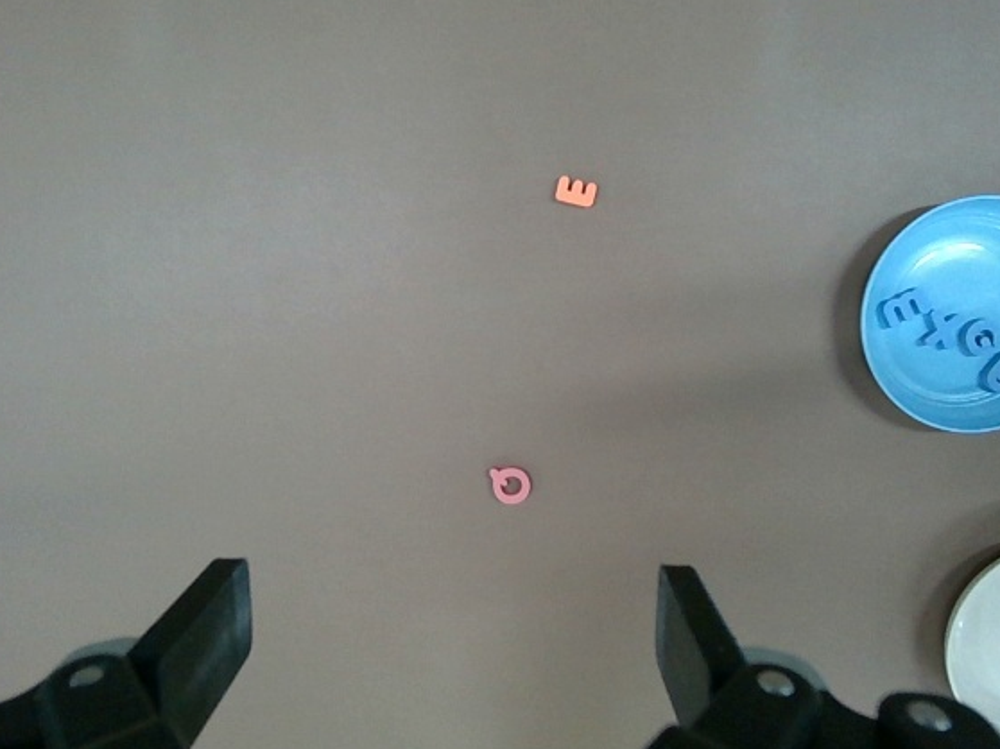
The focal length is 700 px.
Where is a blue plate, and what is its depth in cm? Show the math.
Position in the image: (965, 300)
Edge pixels: (963, 199), (963, 430)
Size in the image = 430 - 199 = 231 px
Real size: about 19.6 cm
Depth = focal length * real size / size in the image = 700 * 19.6 / 231 = 59.4 cm
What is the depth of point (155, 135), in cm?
58.3
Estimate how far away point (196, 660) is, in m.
0.124
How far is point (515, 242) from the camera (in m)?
0.592
